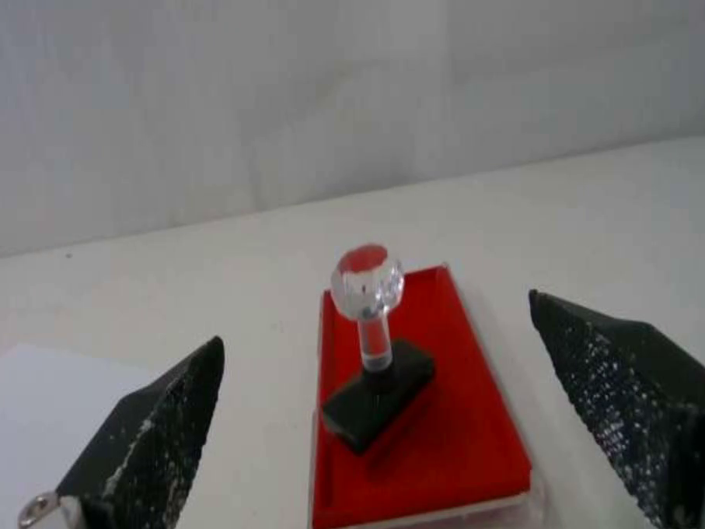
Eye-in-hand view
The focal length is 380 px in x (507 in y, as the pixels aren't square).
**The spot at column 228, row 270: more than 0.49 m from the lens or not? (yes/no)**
no

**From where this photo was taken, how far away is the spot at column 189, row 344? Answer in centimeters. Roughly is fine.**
Close to 30 cm.

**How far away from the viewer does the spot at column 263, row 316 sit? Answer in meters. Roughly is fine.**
Roughly 0.30 m.

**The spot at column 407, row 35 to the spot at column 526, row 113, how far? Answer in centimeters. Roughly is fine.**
About 14 cm.

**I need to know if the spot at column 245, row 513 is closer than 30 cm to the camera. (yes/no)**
yes

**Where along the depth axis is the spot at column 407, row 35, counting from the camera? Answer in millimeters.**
The depth is 380 mm.

